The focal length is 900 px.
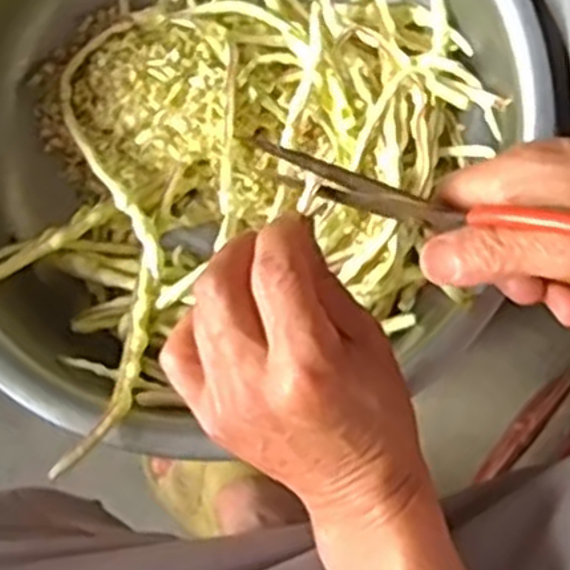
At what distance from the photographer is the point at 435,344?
0.468 m

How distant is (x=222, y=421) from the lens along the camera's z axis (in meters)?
0.384

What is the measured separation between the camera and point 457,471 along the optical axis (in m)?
0.827

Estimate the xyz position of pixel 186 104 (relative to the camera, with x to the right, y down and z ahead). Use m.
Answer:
(-0.058, -0.108, 0.537)

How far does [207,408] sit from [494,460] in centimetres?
44.0

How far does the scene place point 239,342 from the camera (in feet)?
1.197

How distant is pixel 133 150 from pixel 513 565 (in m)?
0.317

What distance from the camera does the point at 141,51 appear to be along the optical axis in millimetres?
550

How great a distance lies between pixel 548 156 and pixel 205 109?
240mm

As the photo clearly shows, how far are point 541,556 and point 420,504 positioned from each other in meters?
0.093

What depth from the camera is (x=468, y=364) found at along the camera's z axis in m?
0.846

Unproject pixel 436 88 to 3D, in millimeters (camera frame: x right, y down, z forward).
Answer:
(89, -116, 514)

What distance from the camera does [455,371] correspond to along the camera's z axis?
2.780 ft

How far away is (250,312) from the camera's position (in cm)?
36.7

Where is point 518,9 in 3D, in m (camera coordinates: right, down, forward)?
(0.124, -0.146, 0.456)

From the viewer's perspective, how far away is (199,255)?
0.572 meters
